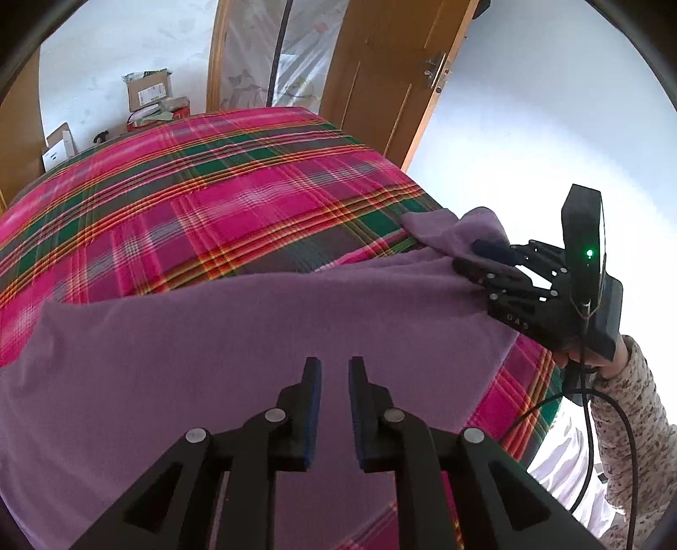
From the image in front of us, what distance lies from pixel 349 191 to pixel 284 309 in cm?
20.0

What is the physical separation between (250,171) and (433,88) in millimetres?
917

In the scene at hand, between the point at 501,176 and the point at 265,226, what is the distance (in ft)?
3.905

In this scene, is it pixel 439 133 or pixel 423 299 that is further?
pixel 439 133

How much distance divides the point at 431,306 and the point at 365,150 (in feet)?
1.078

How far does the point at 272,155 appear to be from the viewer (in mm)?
326

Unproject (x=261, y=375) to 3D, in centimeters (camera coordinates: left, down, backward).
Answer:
(4.4, 4.7, -14.7)

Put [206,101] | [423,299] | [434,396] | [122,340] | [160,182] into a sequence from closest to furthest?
[122,340] < [434,396] < [423,299] < [160,182] < [206,101]

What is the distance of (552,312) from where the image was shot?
146mm

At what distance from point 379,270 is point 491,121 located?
121.8 cm

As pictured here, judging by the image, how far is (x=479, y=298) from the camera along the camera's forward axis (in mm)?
217

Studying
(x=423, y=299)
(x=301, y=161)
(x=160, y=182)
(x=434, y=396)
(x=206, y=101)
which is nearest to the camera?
(x=434, y=396)

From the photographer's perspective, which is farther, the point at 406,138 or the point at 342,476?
the point at 406,138

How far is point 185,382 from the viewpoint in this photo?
122 mm

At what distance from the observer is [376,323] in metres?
0.184

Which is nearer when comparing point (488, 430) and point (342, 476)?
point (342, 476)

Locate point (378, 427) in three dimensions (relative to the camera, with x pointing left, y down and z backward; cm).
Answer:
(-1.4, 4.2, -7.5)

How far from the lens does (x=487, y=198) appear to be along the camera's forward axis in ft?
3.419

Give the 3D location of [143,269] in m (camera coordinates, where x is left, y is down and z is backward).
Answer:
(0.165, -0.024, -0.178)

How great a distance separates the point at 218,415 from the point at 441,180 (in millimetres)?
1452

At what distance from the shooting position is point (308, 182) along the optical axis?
0.981 feet

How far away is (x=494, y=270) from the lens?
209mm

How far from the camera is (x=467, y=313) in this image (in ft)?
0.687
